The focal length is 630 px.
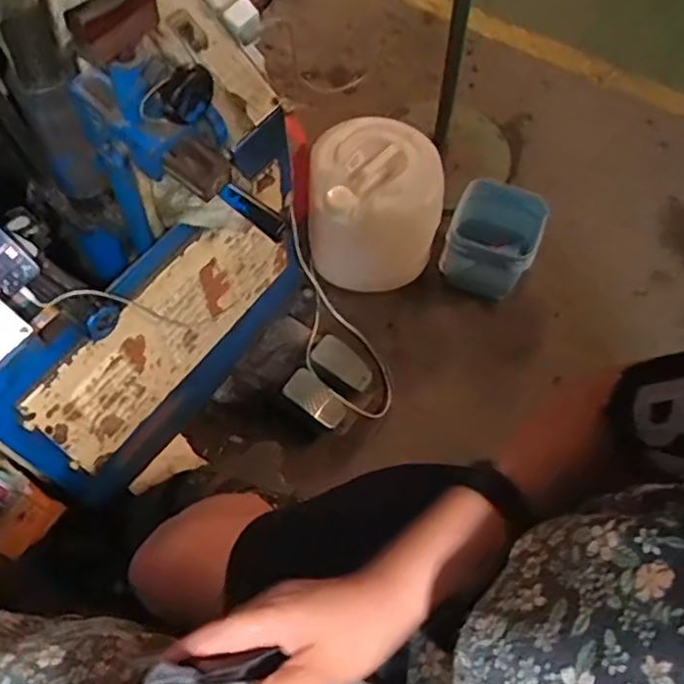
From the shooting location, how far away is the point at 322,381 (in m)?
1.407

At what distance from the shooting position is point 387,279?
5.189 ft

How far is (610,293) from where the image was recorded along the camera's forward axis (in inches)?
72.09

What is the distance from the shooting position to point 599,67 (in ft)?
6.930

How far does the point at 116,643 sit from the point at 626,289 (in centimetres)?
170.4

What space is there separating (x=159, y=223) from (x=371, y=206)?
516 millimetres

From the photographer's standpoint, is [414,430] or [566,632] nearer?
[566,632]

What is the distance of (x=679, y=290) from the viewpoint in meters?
1.783

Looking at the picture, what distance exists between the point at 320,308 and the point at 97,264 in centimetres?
62.9

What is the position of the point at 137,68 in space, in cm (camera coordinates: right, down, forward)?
(-18.9, -25.4, 58.7)

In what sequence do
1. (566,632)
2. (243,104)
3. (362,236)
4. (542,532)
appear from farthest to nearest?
1. (362,236)
2. (243,104)
3. (542,532)
4. (566,632)

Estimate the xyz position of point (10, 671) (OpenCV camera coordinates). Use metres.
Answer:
(-0.244, 0.242, 0.466)

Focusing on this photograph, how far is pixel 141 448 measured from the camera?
1332 mm

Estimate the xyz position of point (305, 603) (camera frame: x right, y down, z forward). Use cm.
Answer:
(-2.3, 16.4, 39.9)

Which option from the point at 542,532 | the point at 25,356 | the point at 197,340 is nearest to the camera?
the point at 542,532

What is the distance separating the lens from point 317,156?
1413mm

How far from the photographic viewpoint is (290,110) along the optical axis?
1.504 metres

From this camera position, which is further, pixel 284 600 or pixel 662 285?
pixel 662 285

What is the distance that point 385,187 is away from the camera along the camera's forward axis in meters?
1.418

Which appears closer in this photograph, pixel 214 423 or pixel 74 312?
pixel 74 312

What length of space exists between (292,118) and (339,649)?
126.8 centimetres

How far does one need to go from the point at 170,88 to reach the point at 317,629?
47.3cm

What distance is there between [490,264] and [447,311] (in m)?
0.169
